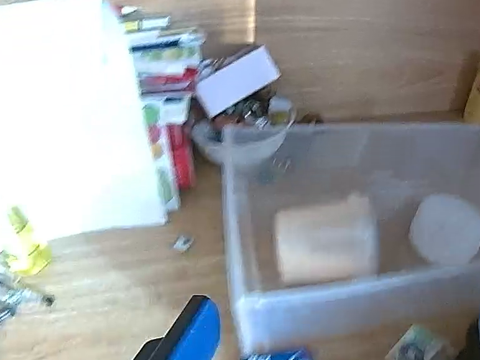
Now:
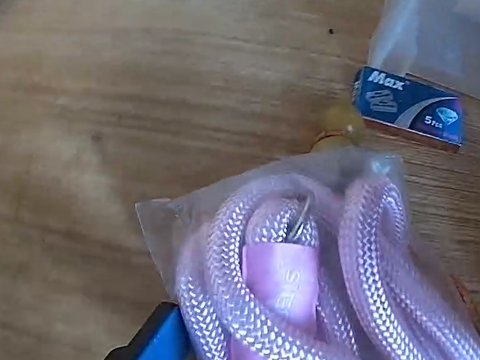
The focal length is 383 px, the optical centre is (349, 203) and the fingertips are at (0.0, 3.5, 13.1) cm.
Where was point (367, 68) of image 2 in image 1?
out of view
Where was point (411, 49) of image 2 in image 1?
[264, 337]
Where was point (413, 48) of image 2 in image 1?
[262, 340]
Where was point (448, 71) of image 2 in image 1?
[293, 336]
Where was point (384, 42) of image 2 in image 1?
[245, 343]
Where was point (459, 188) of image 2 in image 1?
out of view
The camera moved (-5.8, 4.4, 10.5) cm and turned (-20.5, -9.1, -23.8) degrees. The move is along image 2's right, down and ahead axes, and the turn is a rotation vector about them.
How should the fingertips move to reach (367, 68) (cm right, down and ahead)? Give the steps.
Match in image 1: out of view, so can't triangulate
Depth ≈ 15.6 cm
Right of the camera ≈ 0.8 cm
Down from the camera ≈ -5.7 cm
From the fingertips = (right, down, depth) - fingertips = (0.8, -5.7, 15.6) - (0.0, 3.5, 13.1) = (0.8, -9.2, 2.5) cm
Between the fingers? no
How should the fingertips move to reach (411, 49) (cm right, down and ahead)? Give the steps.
Match in image 1: (264, 337)
Lens distortion: too large to triangulate
Depth ≈ 14.7 cm
Right of the camera ≈ 2.6 cm
Down from the camera ≈ -6.3 cm
From the fingertips = (right, down, depth) - fingertips = (2.6, -6.3, 14.7) - (0.0, 3.5, 13.1) = (2.6, -9.8, 1.6) cm
Between the fingers? no
